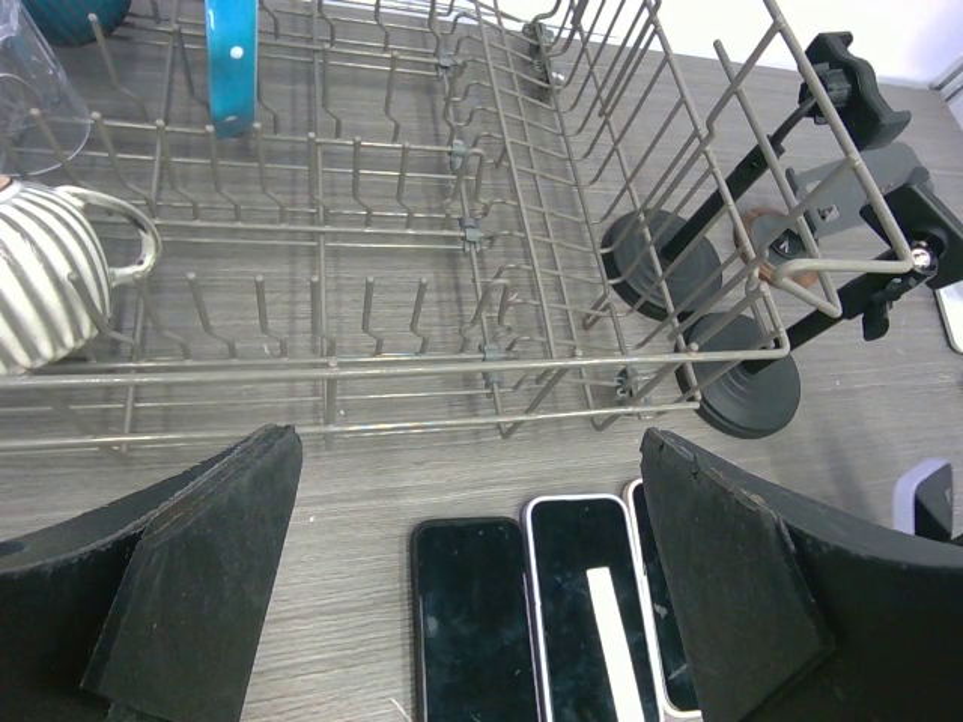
Distance the end effector must still advance to draw level with the dish rack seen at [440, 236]? (Unit: centimeters)

30

quick check: the striped mug left or right of the tool tip

left

Could you estimate how far the black phone seen at [473, 638] is from the fingertips of the gripper? (Unit: centimeters)

25

Could you tell me how far to the left or right the dish rack is from the fingers? (Unit: centimeters) Use signs: + is right.

-3

Report the distance the striped mug lies ahead of the fingertips along the gripper's heading. (Unit: centimeters)

13

